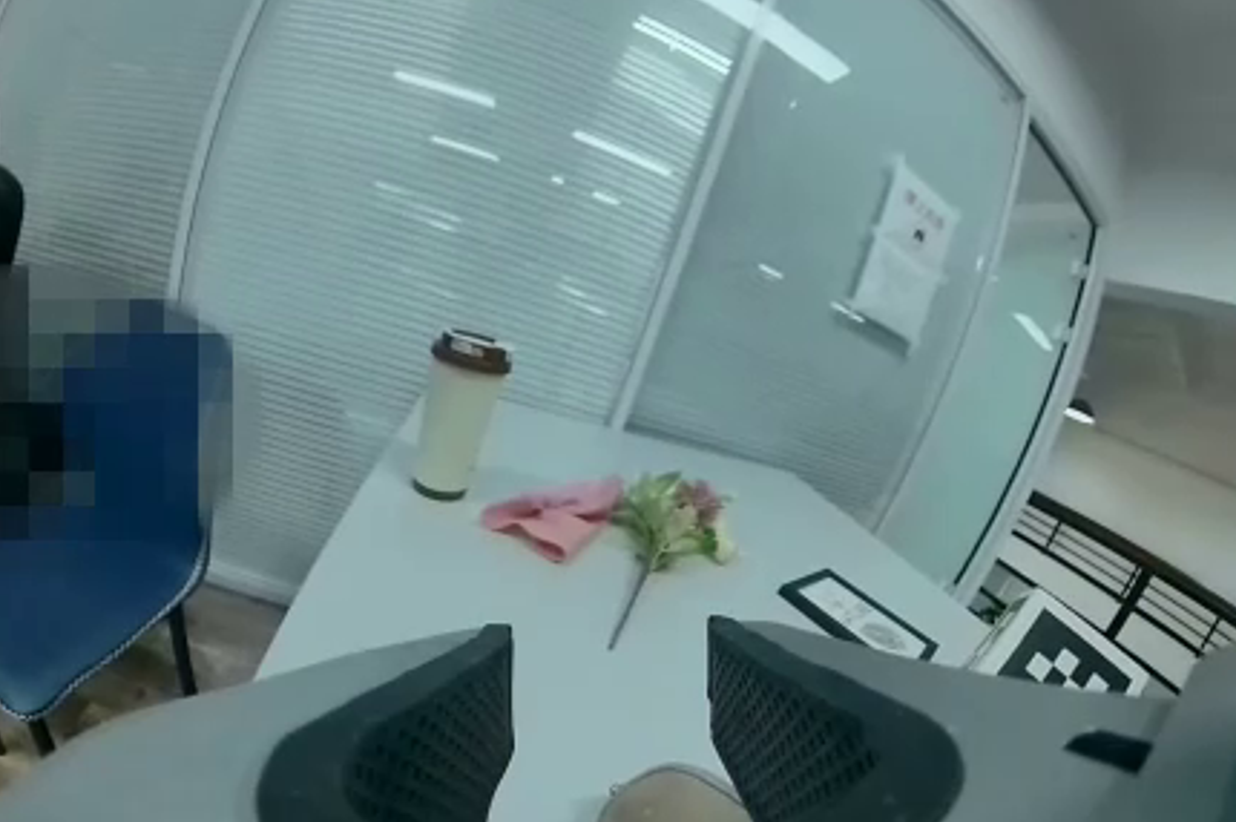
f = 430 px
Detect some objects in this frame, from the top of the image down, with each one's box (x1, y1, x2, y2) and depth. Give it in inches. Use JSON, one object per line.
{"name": "white paper sheet", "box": [851, 158, 957, 348], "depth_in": 42.5}
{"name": "coffee cup", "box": [411, 328, 512, 500], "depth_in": 16.8}
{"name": "pink cloth", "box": [480, 477, 624, 563], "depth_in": 19.2}
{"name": "black framed card", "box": [779, 569, 937, 661], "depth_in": 20.4}

